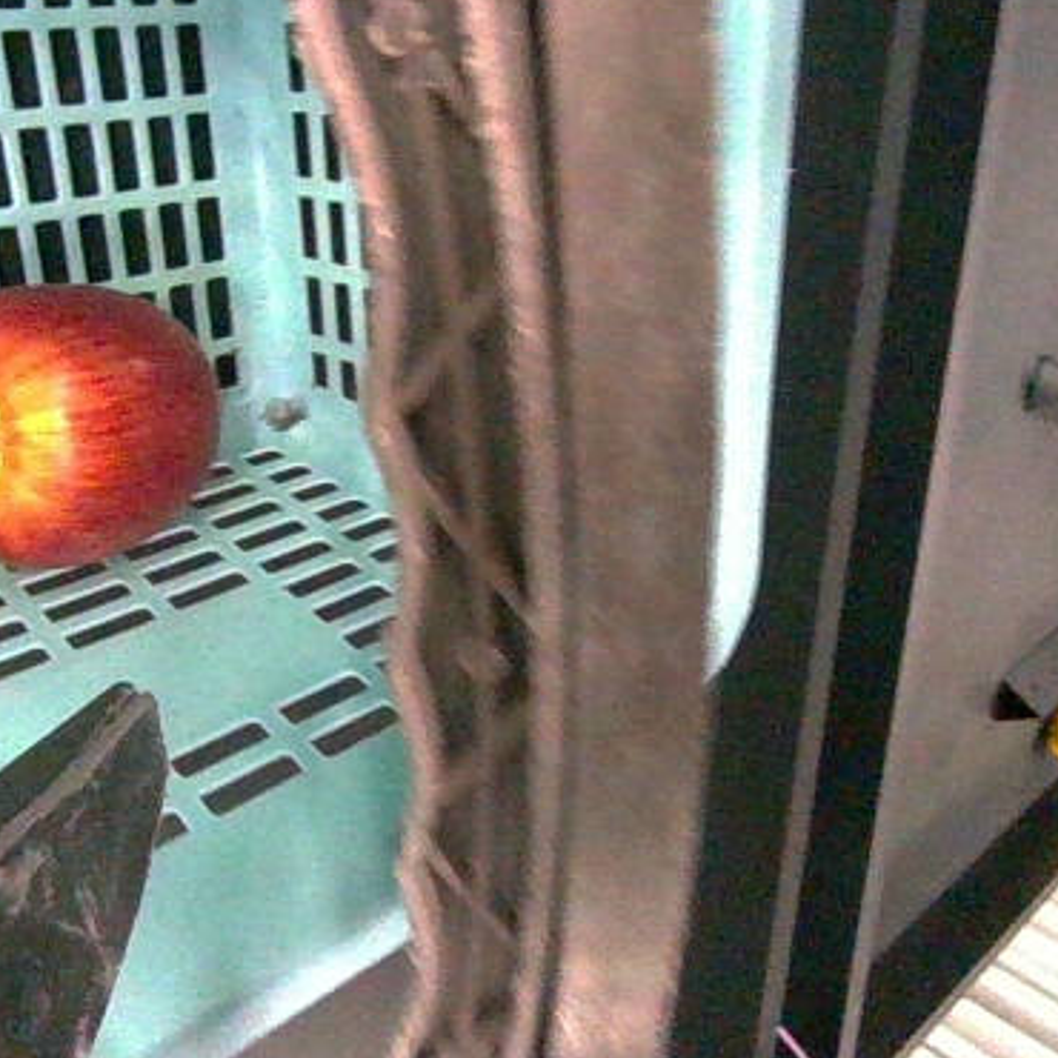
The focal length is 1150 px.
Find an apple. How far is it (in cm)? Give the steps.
Location: (64, 424)
Opposite edges: (65, 287), (65, 567)
Span in the image = 567 − 287 = 280 px
Real span ≈ 7.8 cm
Depth = focal length × real span / span in the image = 1150 × 7.8 / 280 = 32.0 cm
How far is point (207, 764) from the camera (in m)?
0.274
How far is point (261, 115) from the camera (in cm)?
37.7
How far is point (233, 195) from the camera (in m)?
0.383
